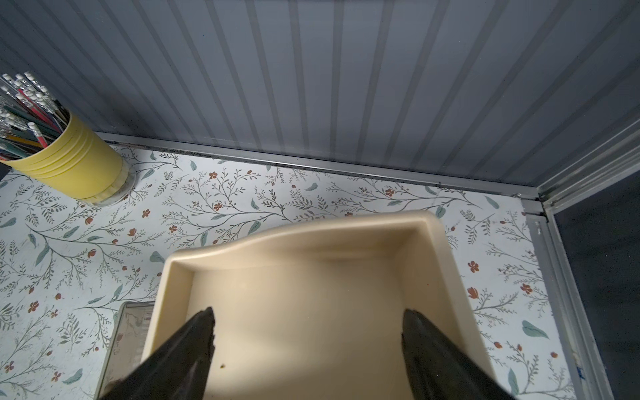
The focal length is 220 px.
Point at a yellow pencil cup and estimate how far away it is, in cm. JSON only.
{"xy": [78, 165], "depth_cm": 36.8}
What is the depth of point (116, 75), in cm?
42.1
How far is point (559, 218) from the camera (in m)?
0.412
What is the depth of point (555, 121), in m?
0.330
